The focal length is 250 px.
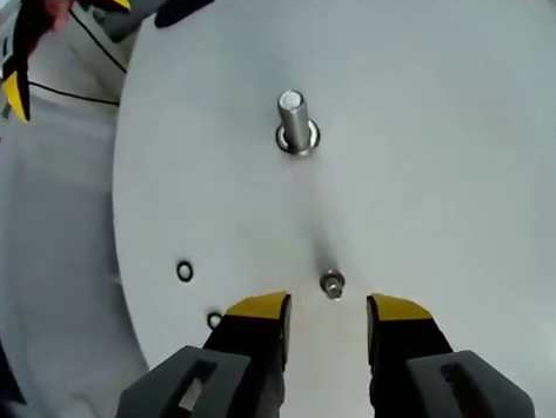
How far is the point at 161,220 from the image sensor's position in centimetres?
22.5

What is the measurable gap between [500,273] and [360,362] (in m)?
0.152

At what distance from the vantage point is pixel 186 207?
0.223 meters

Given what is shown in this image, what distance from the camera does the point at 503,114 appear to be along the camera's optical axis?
18.1 centimetres

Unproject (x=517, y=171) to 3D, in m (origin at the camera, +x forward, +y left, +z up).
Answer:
(0.168, -0.247, 0.034)

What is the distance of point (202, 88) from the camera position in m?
0.249

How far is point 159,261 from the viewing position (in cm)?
21.8

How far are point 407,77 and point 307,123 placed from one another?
0.142 metres

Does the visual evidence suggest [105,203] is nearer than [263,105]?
No

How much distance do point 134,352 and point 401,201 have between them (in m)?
0.310

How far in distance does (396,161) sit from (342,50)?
0.144 m

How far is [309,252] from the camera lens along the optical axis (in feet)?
0.641

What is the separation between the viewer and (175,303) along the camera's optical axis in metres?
0.207

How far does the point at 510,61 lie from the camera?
0.188m

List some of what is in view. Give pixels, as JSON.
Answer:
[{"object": "bolt", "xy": [333, 282]}]

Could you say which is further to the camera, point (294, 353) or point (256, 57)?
point (256, 57)

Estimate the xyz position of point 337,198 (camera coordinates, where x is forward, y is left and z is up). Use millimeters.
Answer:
(199, -49, 8)

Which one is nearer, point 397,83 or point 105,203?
point 397,83
